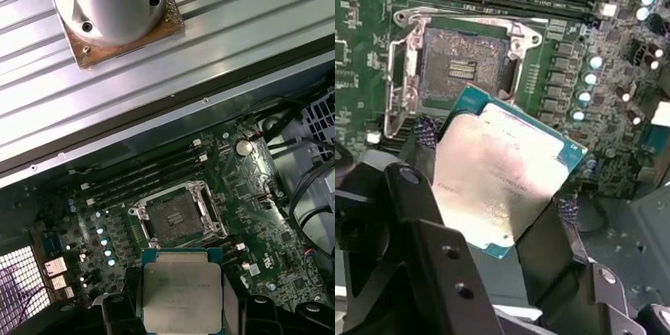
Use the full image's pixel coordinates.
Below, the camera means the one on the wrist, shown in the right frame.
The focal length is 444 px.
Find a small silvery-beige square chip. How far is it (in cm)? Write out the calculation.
Location: (505, 170)
Opposite edges: (438, 142), (544, 205)
Span in pixels = sqrt((544 - 438)^2 + (205 - 142)^2) = 123 px
True span ≈ 4.0 cm
Depth = focal length * true span / span in pixels = 444 * 4.0 / 123 = 14.4 cm
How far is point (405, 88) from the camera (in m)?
0.325
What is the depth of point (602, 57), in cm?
31.2
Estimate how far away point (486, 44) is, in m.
0.307
